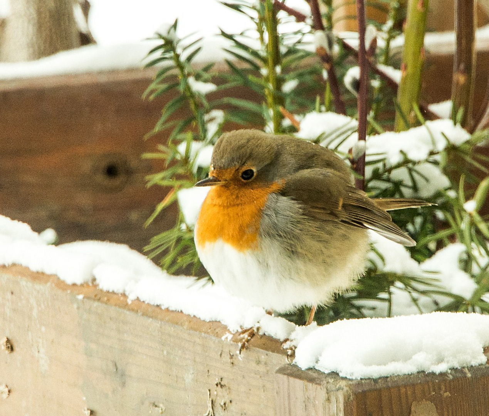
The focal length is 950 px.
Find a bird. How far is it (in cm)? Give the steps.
Location: (286, 221)
Edge pixels: (196, 185), (413, 244)
Span in pixels = sqrt((413 - 196)^2 + (244 - 185)^2) = 225 px
Physical span: about 11.2 cm
Distance from the camera = focal length * physical span / span in pixels = 950 * 11.2 / 225 = 47.3 cm
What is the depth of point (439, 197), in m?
0.534
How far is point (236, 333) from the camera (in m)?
0.410
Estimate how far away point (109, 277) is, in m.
0.476
